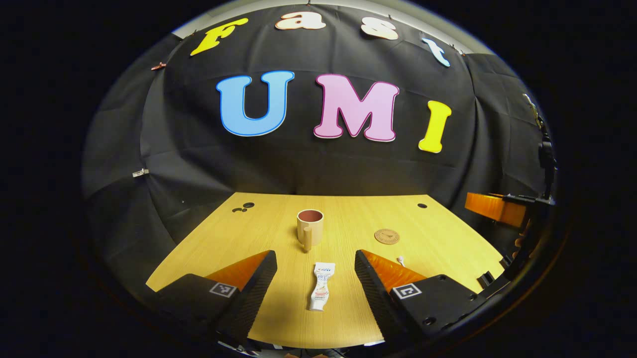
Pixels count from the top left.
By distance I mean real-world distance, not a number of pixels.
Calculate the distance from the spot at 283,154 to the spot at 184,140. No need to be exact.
roughly 531 mm
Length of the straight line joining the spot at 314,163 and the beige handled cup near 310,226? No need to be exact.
roughly 354 mm
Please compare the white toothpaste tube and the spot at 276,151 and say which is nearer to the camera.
the white toothpaste tube
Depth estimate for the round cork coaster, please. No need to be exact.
roughly 469 mm
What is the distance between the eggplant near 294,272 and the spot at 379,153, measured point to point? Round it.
I don't see the eggplant anywhere in the frame.
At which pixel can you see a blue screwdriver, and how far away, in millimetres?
I don't see a blue screwdriver.
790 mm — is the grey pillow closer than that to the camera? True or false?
I don't see the grey pillow anywhere in the frame.
